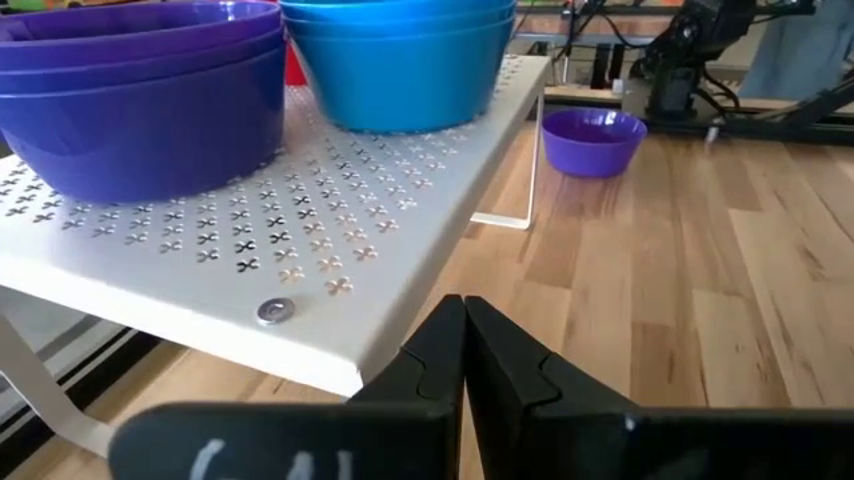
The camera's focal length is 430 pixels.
How wide is the blue bowl at <402, 84>, so I know how far to open the claw, in centimeters? No need to be exact.
Approximately 4 centimetres

Depth estimate for the blue bowl at <402, 84>, please. Answer in centimeters. No need to be exact.
Approximately 20 centimetres

Guess the length of the blue bowl at <402, 84>. Answer in centimeters. No need to be exact.
Approximately 9 centimetres

